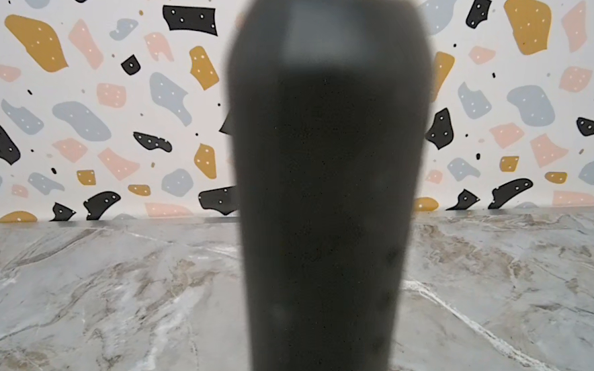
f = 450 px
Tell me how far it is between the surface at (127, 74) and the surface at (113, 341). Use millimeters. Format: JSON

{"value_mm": 264}

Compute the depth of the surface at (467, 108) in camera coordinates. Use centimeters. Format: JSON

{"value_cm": 50.6}

